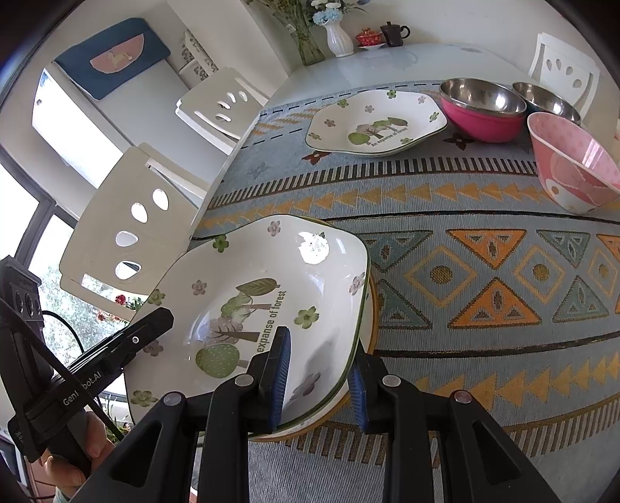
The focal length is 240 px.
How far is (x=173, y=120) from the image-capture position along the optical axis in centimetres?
79.9

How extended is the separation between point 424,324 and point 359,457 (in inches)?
4.42

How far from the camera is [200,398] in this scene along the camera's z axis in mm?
72

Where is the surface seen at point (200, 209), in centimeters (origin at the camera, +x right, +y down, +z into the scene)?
(-19.4, -11.3, 36.9)

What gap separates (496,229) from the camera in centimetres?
16.7

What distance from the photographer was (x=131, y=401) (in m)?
0.11

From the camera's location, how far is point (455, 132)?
0.24m

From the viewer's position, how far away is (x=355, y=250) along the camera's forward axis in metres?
0.15

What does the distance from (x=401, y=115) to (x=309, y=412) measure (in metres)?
0.37

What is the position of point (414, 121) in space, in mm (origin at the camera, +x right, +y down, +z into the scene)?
(140, -213, 259)

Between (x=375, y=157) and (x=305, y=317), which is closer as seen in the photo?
(x=305, y=317)

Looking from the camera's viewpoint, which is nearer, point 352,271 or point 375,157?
point 352,271

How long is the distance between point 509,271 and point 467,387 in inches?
3.95

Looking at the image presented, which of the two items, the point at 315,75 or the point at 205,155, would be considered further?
the point at 205,155

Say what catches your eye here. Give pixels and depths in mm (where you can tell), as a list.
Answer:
- gold-rimmed plate (373, 321): 147 mm
- pink-sided steel bowl (481, 112): 161 mm
- pink bowl (574, 174)

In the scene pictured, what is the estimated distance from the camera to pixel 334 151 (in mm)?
251

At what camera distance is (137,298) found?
373 millimetres

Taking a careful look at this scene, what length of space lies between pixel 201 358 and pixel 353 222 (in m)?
0.18
